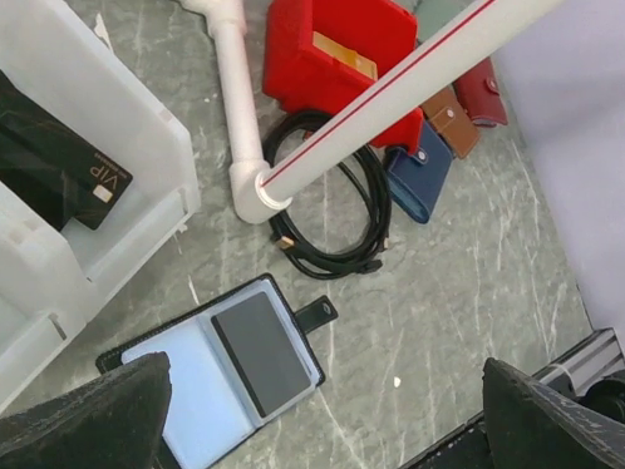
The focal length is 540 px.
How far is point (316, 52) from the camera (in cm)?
44.4
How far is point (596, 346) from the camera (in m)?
0.803
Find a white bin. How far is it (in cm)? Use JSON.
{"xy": [39, 276], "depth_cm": 27.9}
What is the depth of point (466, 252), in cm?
64.7
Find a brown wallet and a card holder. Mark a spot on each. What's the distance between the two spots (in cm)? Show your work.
Brown wallet: pixel (446, 113), depth ≈ 64.5 cm
Card holder: pixel (235, 369), depth ≈ 40.2 cm
Gap across the image ≈ 34.1 cm
Depth gap = 64.5 - 40.2 = 24.3 cm
Distance = sqrt(gap across the image^2 + depth gap^2) = sqrt(34.1^2 + 24.3^2) = 41.9 cm
